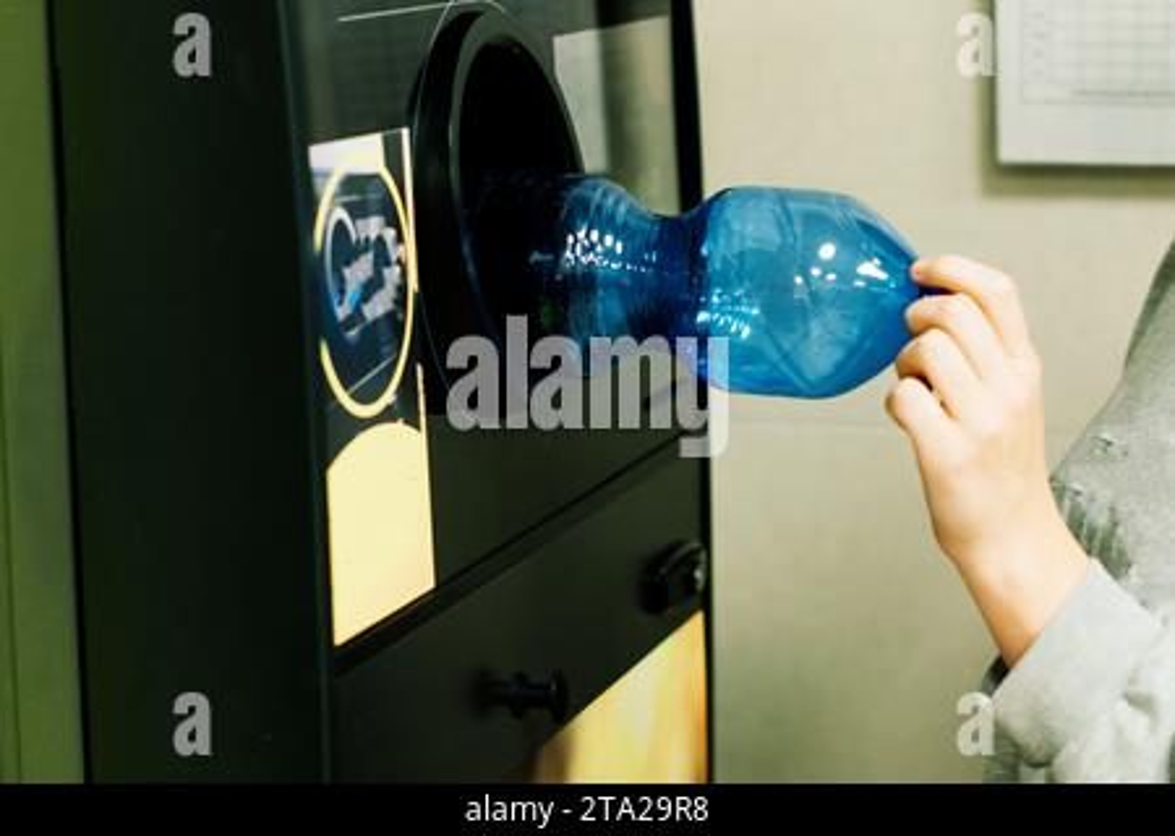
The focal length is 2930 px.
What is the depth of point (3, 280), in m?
1.293
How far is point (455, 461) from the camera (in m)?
1.353
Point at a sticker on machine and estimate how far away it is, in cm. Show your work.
Pixel: (369, 382)
Edges: (364, 137), (379, 623)
Size in the image = √((379 - 364)² + (623 - 137)²) = 486 px
True size ≈ 21.3 cm
Distance = focal length · true size / size in the image = 2930 · 21.3 / 486 = 128.4 cm
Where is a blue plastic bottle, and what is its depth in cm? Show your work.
Pixel: (716, 278)
Edges: (497, 241), (904, 314)
Size in the image = √((904 - 497)² + (314 - 241)²) = 413 px
True size ≈ 19.6 cm
Distance = focal length · true size / size in the image = 2930 · 19.6 / 413 = 139.1 cm
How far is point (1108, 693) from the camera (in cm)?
127.6
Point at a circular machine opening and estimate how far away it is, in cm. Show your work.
Pixel: (471, 165)
Edges: (442, 356), (502, 14)
Size in the image = √((502 - 442)² + (356 - 14)²) = 347 px
True size ≈ 16.3 cm
Distance = focal length · true size / size in the image = 2930 · 16.3 / 347 = 137.6 cm
